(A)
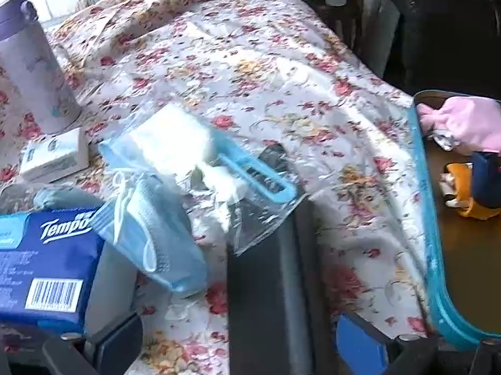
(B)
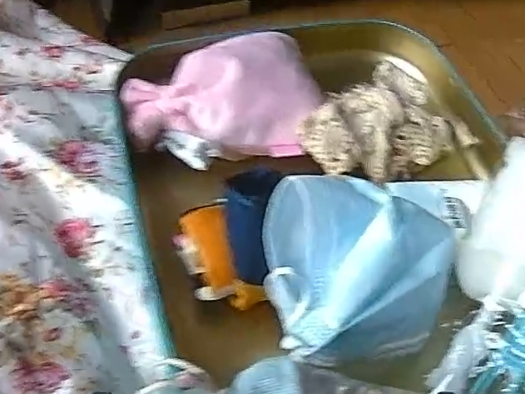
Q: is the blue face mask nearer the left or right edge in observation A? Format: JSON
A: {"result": "left"}
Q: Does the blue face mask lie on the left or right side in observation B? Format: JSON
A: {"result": "right"}
